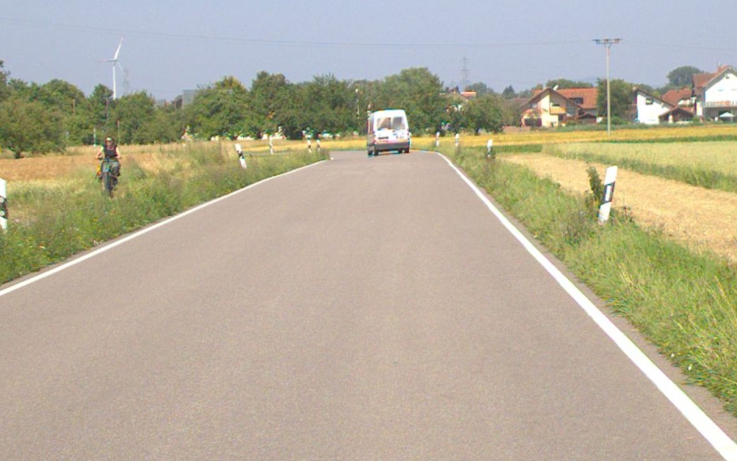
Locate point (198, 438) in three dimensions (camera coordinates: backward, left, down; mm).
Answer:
(-13335, 832, 1012)

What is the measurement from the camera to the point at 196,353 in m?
18.4

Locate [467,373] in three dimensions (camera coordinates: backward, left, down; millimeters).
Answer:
(-16568, -603, 867)

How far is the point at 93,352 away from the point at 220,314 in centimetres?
319

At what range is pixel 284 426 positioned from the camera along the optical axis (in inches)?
541

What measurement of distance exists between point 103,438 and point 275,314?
8190 millimetres

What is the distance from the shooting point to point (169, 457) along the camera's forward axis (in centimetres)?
1266

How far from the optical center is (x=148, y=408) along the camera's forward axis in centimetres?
1478

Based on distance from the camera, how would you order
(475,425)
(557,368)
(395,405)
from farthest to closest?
(557,368) > (395,405) > (475,425)

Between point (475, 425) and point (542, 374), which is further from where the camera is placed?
point (542, 374)

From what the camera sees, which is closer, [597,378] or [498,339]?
[597,378]

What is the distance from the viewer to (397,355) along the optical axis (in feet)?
59.0

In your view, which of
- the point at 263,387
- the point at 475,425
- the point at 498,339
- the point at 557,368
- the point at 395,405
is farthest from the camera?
the point at 498,339

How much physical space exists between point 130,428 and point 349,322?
6874 mm

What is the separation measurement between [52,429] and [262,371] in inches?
109

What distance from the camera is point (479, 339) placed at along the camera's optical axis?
62.2 feet

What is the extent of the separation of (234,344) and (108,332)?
1.90 meters

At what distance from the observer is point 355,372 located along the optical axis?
16606 millimetres

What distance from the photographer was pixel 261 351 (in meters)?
18.2

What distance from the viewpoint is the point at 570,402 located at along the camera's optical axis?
1482cm

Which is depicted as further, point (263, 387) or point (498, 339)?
point (498, 339)

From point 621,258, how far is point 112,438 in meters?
13.3

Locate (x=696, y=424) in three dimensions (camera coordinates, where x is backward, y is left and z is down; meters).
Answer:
(-13.96, -1.69, 0.99)
